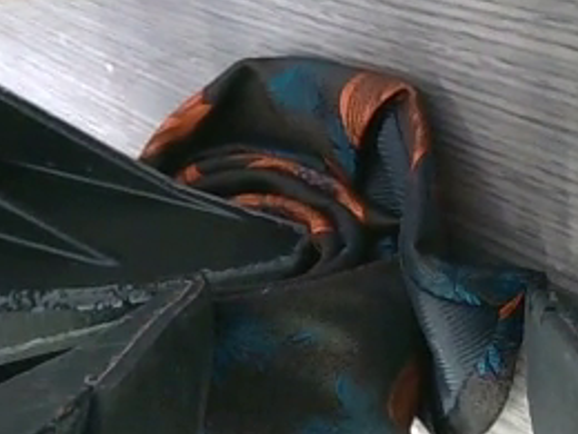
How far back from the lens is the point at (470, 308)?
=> 14.3 centimetres.
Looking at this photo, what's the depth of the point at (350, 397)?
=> 14.6 centimetres.
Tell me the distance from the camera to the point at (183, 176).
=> 18.7 centimetres.
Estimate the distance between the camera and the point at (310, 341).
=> 14.4 centimetres.
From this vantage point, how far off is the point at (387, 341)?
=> 14.8 centimetres.
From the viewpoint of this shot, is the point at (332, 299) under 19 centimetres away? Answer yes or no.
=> Yes.
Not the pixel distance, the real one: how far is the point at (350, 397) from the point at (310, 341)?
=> 1.2 centimetres.
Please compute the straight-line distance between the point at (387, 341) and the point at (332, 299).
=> 1.2 centimetres.
